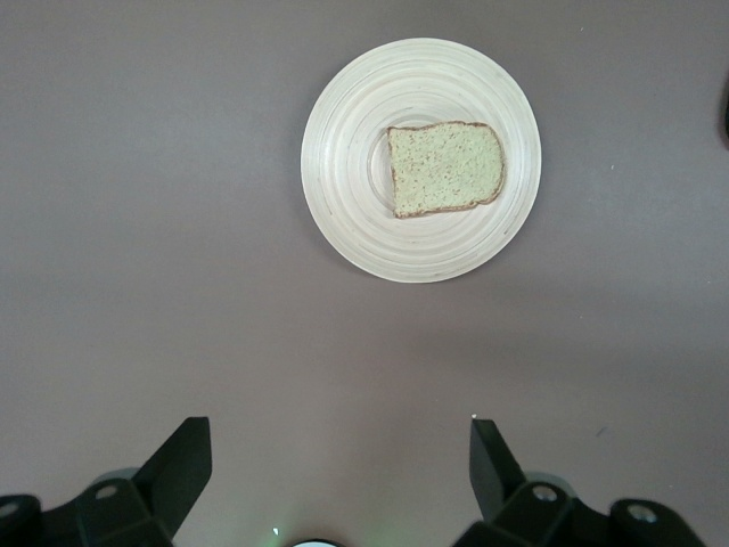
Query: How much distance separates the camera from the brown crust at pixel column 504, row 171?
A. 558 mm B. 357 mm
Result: A. 558 mm
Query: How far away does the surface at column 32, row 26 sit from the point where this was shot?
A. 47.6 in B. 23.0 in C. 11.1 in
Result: B. 23.0 in
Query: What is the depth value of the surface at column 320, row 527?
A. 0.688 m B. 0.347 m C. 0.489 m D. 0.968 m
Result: A. 0.688 m
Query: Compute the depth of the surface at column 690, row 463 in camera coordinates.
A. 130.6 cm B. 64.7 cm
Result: B. 64.7 cm
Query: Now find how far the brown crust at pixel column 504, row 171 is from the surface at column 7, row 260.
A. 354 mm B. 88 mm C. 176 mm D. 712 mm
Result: D. 712 mm
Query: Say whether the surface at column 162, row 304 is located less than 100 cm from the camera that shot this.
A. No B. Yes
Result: B. Yes
